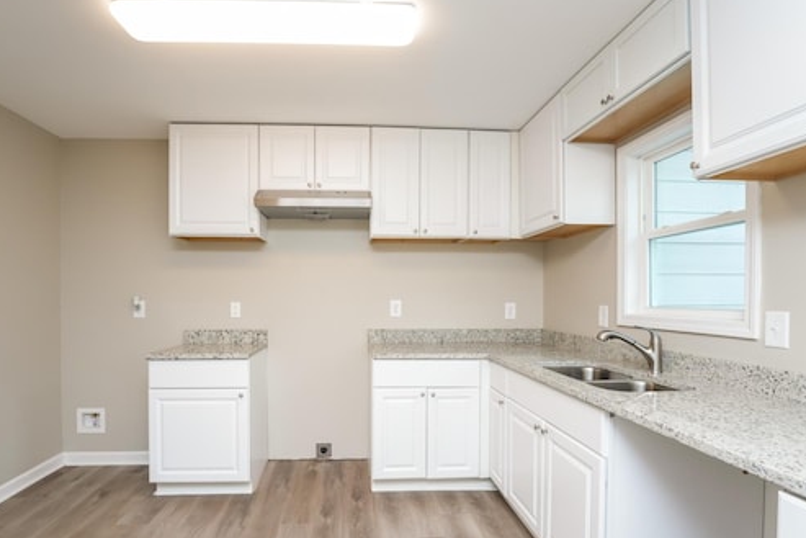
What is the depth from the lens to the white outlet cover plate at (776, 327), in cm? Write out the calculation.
Edge pixels: (777, 310), (777, 348)
Physical span across the line of sight ≈ 12.7 cm
Span in the image = 348 − 310 = 38 px
Focal length ≈ 420 px
Depth = focal length × physical span ÷ span in the image = 420 × 12.7 ÷ 38 = 140.4 cm
